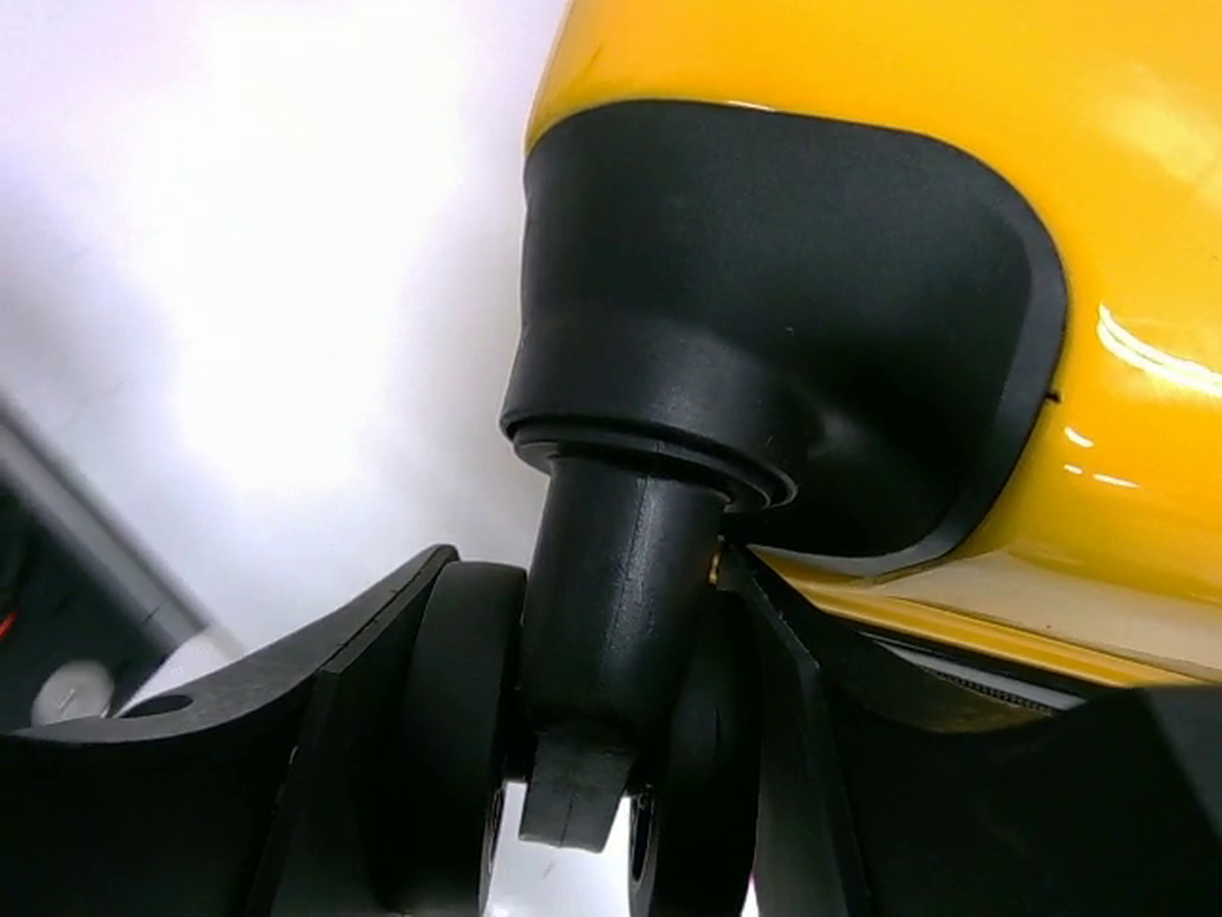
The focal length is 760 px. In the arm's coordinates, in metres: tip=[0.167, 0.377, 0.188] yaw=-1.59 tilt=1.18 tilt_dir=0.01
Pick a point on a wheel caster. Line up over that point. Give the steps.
Wheel caster: pixel (631, 633)
Going straight down, the gripper lands at: (588, 561)
Error right in the image ≈ 0.010 m
Error up in the image ≈ -0.018 m
Image right, in the arm's axes = (cos(yaw), sin(yaw)) = (cos(-1.59), sin(-1.59)) = (-0.019, -1.000)
Image up, in the arm's axes = (-sin(yaw), cos(yaw)) = (1.000, -0.019)
Move = error right × image right + error up × image up = 0.010 × (-0.019, -1.000) + (-0.018) × (1.000, -0.019) = (-0.018, -0.010) m
Target = tip + move = (0.167, 0.377) + (-0.018, -0.010) = (0.149, 0.367) m
Length of the move = √((-0.018)² + (-0.010)²) = 0.021 m
Lined up to begin with (within 0.02 m)? 0.021 ≥ 0.02, so no
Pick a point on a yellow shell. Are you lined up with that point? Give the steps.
Yellow shell: pixel (860, 115)
Going straight down, the gripper lands at: (588, 561)
Error right in the image ≈ 0.043 m
Error up in the image ≈ 0.047 m
Image right, in the arm's axes = (cos(yaw), sin(yaw)) = (cos(-1.59), sin(-1.59)) = (-0.019, -1.000)
Image up, in the arm's axes = (-sin(yaw), cos(yaw)) = (1.000, -0.019)
Move = error right × image right + error up × image up = 0.043 × (-0.019, -1.000) + 0.047 × (1.000, -0.019) = (0.046, -0.044) m
Target = tip + move = (0.167, 0.377) + (0.046, -0.044) = (0.213, 0.333) m
Length of the move = √(0.046² + (-0.044)²) = 0.064 m
Lined up (within 0.02 m)? 0.064 ≥ 0.02, so no
